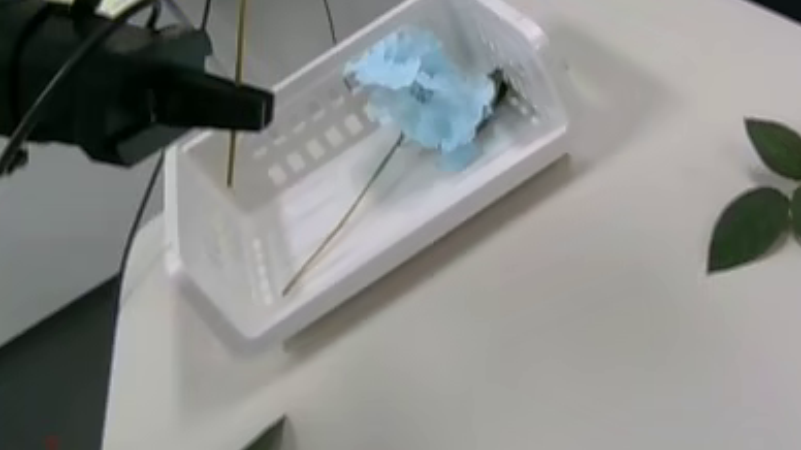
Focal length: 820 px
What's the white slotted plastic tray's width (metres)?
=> Close to 0.358 m.
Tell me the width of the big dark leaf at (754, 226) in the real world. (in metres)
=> I'd say 0.039 m.
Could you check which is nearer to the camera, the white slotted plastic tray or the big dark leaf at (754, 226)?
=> The big dark leaf, it seems.
